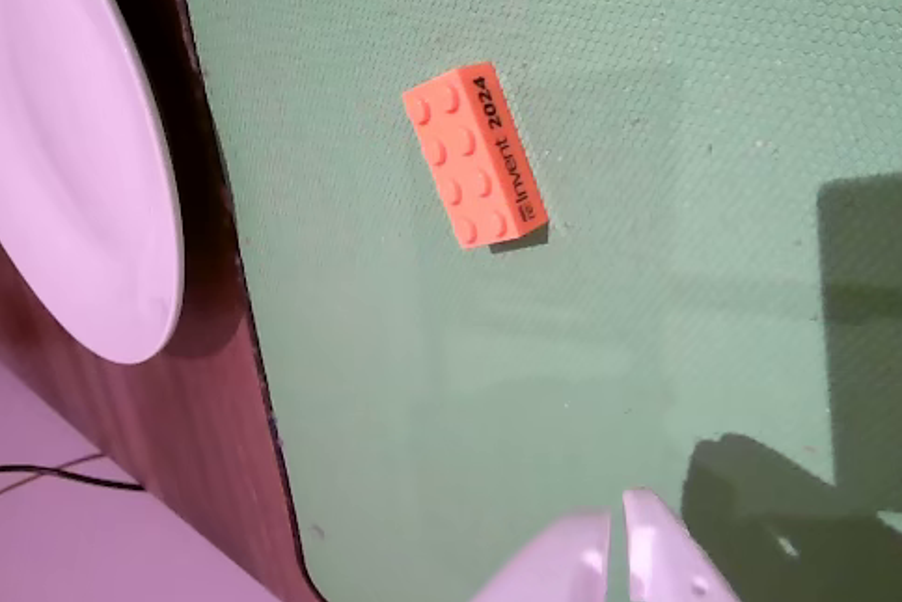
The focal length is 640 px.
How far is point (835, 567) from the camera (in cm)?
12.7
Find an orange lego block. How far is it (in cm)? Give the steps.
Pixel: (457, 110)
Opposite edges: (444, 73), (505, 239)
Span in pixels = √((505 - 444)² + (239 - 73)²) = 177 px
Actual span ≈ 3.5 cm
Distance = focal length × actual span / span in pixels = 640 × 3.5 / 177 = 12.7 cm
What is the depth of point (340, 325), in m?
0.204
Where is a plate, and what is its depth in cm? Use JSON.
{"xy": [90, 228], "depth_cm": 27.6}
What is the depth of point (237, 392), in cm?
26.8
